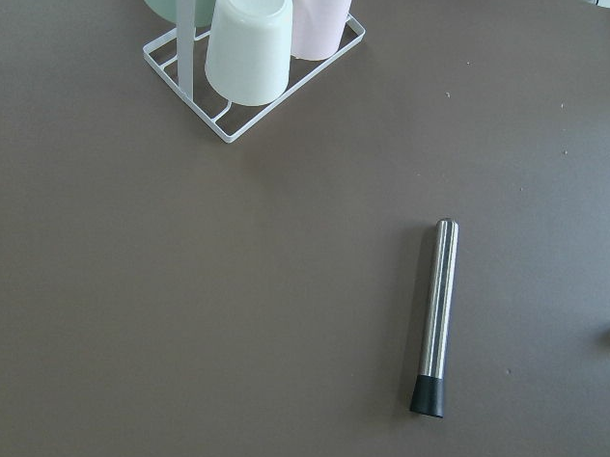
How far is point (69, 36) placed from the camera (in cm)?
46.9

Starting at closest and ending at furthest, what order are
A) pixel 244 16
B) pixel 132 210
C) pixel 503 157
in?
pixel 244 16, pixel 132 210, pixel 503 157

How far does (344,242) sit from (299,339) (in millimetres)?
113

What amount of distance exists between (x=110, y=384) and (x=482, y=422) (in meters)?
0.364

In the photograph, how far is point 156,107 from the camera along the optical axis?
1.542 feet

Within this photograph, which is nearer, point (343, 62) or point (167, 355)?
point (167, 355)

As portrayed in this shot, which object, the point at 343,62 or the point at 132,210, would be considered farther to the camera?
the point at 343,62

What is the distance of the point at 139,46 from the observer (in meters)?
0.485

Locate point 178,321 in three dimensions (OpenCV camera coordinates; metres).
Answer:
(-0.118, 0.086, 0.416)

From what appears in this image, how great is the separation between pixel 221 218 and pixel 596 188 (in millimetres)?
488

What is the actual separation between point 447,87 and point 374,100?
0.354 ft

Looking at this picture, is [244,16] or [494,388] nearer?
[244,16]

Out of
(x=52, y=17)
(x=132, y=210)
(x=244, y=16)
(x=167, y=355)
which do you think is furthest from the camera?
(x=52, y=17)

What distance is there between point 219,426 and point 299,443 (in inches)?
2.96

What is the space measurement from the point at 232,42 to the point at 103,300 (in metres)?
0.250

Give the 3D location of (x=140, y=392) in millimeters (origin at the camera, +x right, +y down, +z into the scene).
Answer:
(-144, 144, 391)

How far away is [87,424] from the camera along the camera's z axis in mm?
375

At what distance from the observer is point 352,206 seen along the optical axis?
49.3cm

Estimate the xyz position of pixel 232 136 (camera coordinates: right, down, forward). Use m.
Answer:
(-0.076, -0.096, 0.467)

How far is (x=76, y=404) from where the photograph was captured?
0.377m

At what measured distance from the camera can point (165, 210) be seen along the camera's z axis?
1.450ft

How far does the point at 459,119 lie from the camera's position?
0.564 metres

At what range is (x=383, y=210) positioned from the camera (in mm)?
501
